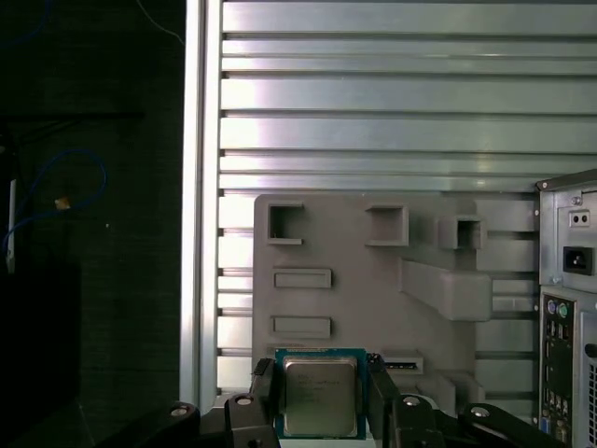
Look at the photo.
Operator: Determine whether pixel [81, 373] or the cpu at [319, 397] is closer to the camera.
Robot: I'd say the cpu at [319, 397].
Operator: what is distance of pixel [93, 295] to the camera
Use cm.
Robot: 121.4 centimetres or so.
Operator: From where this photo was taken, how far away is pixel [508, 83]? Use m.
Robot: I'd say 0.367 metres.
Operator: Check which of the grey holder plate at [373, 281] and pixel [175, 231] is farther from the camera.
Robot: Pixel [175, 231] is more distant.
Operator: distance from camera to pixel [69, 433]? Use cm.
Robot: Pixel [69, 433] sits about 121.4 centimetres away.
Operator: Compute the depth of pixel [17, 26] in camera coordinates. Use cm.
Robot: Around 124.7 centimetres.
